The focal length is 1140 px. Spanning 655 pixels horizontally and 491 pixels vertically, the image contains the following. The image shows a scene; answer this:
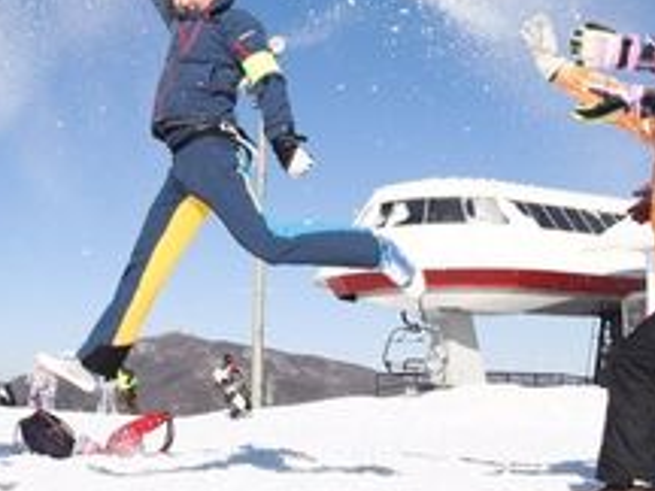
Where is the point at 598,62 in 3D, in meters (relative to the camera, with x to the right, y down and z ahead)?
(1.11, -0.76, 4.80)

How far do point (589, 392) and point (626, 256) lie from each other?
12161 millimetres

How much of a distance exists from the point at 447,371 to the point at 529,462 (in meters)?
20.7

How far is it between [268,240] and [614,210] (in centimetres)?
2714

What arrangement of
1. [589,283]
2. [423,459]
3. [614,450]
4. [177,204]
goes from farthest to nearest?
[589,283] → [423,459] → [177,204] → [614,450]

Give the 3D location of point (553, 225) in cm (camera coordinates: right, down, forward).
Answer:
(546, -53, 2870)

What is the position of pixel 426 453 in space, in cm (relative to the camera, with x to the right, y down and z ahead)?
(63, 134, 771)

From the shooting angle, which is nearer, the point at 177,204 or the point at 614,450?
the point at 614,450

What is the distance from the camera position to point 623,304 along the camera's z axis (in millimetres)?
28959

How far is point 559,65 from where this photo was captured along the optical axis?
209 inches

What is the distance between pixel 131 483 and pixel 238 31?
7.02 ft

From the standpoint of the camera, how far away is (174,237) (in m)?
5.39

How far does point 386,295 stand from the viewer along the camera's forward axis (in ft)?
80.6

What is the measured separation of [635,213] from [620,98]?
0.63 metres

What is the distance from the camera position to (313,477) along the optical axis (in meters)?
5.36

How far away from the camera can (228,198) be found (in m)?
5.20

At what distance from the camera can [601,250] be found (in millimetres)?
27768

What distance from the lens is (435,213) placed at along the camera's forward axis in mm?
28691

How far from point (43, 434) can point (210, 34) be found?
260 cm

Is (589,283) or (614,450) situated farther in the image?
(589,283)

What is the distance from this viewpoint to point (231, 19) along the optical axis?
543cm

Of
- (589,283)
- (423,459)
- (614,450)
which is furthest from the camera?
(589,283)
